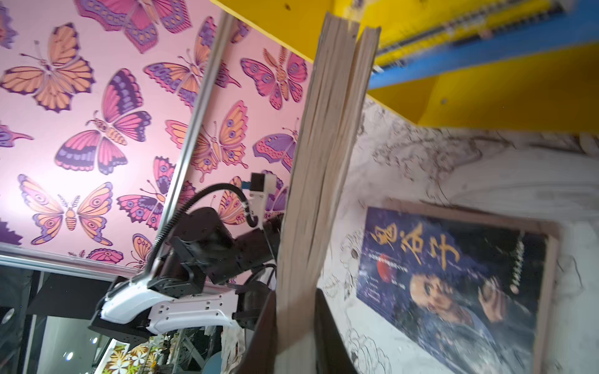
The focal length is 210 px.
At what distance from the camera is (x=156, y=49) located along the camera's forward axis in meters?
0.565

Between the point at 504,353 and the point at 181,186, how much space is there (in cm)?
73.4

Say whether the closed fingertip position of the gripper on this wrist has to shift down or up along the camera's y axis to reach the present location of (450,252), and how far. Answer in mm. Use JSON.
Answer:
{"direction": "down", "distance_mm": 27}

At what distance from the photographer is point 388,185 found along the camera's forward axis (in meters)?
0.388

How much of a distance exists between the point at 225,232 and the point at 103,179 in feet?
1.874

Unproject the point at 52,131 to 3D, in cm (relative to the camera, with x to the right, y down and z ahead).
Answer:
(-65.4, -12.9, 57.0)

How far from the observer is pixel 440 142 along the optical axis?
0.321m

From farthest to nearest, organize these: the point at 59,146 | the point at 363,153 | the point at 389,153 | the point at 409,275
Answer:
1. the point at 59,146
2. the point at 363,153
3. the point at 389,153
4. the point at 409,275

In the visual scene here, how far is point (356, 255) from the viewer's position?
407mm

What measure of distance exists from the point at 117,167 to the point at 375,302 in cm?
75.1

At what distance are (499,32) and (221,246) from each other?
347mm

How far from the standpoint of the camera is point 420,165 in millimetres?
341

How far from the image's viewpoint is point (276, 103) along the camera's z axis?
0.673m

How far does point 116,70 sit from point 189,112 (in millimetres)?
195

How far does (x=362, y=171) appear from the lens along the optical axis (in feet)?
1.546

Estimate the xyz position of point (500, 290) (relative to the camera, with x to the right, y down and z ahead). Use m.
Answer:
(0.198, 0.098, 0.202)

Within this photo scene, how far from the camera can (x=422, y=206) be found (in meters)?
0.317

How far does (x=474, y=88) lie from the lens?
0.285 metres

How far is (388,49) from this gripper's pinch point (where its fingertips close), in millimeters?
223

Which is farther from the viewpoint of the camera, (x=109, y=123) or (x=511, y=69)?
(x=109, y=123)

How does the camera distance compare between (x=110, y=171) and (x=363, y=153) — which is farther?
(x=110, y=171)

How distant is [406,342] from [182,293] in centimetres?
33.3

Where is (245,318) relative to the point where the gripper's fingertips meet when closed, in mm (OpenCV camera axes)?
(-100, 216, 343)

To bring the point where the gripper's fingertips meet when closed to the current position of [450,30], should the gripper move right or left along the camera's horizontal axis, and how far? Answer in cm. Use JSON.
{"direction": "right", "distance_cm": 11.5}

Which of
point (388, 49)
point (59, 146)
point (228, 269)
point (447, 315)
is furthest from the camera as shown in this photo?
point (59, 146)

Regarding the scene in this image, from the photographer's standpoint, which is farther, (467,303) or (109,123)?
(109,123)

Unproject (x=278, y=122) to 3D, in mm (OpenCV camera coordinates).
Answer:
(-53, -183, 691)
